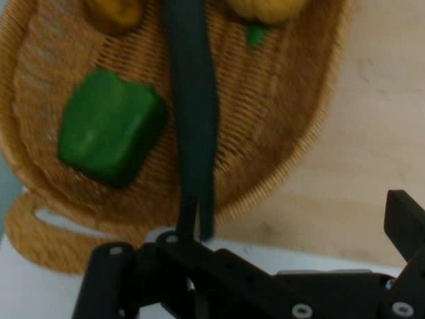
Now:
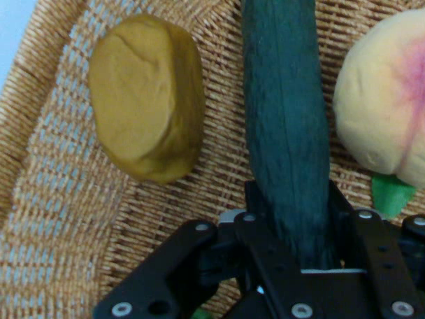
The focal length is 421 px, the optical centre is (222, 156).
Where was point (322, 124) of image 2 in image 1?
out of view
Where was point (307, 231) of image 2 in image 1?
[203, 22]
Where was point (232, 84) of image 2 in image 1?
out of view
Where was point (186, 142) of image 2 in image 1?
out of view
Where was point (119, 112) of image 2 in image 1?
out of view
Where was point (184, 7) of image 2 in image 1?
out of view
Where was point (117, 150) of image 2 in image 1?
out of view
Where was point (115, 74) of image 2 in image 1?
out of view
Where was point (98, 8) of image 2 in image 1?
out of view
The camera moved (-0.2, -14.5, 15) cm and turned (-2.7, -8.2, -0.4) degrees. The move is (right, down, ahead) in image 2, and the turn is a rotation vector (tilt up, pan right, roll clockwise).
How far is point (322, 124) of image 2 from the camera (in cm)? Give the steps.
Same point in image 1: out of view, so can't triangulate
Depth by eye ≈ 17.7 cm
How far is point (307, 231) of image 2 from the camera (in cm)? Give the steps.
Same point in image 1: (203, 22)
Lens distortion: small
Without the rotation = (203, 22) rotated by (2.7, 8.2, 0.4) degrees = (265, -1)
Shift in y = -1 − 231 = -232 px
Pixels from centre = -1 − 156 = -157 px
Depth = (focal length × move down − pixels from centre × move ahead) ÷ shift = (421 × (-14.5) − (-157) × 15) ÷ (-232) = (-6104.5 − (-2355)) ÷ (-232) = -3749.5 ÷ (-232) = 16.2 cm
